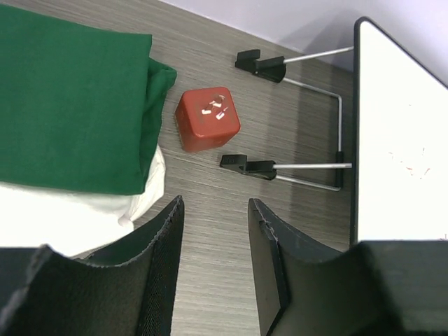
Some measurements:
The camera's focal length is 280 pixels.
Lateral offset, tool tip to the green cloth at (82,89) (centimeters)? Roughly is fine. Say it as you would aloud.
left by fourteen centimetres
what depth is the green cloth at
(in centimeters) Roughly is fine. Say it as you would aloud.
twenty-seven centimetres
